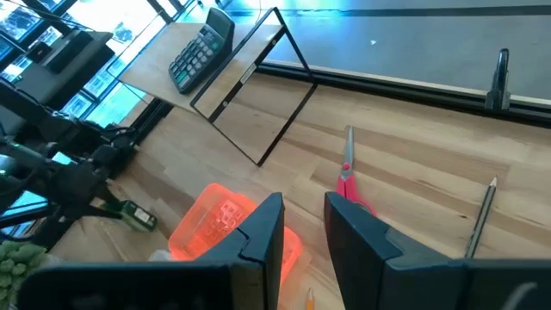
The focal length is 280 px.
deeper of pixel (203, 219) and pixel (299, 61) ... pixel (299, 61)
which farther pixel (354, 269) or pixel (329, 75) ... pixel (329, 75)
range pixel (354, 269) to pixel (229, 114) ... 59.3 cm
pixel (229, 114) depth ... 63.9 cm
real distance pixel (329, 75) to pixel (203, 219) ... 35.5 cm
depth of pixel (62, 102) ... 91.3 cm
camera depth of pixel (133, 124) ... 78.1 cm
